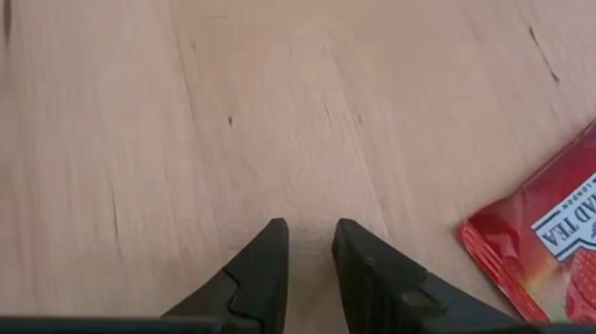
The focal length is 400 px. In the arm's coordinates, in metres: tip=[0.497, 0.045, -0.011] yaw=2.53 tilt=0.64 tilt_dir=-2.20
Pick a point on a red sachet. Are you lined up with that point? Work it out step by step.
Red sachet: pixel (573, 239)
Going straight down, the gripper lands at: (313, 249)
Error right in the image ≈ 0.069 m
Error up in the image ≈ 0.002 m
Image right, in the arm's axes = (cos(yaw), sin(yaw)) = (cos(2.53), sin(2.53)) = (-0.819, 0.574)
Image up, in the arm's axes = (-sin(yaw), cos(yaw)) = (-0.574, -0.819)
Move = error right · image right + error up · image up = 0.069 · (-0.819, 0.574) + 0.002 · (-0.574, -0.819) = (-0.058, 0.038) m
Target = tip + move = (0.497, 0.045) + (-0.058, 0.038) = (0.439, 0.083) m
Length of the move = √((-0.058)² + 0.038²) = 0.069 m
Lined up (within 0.02 m)? 0.069 ≥ 0.02, so no
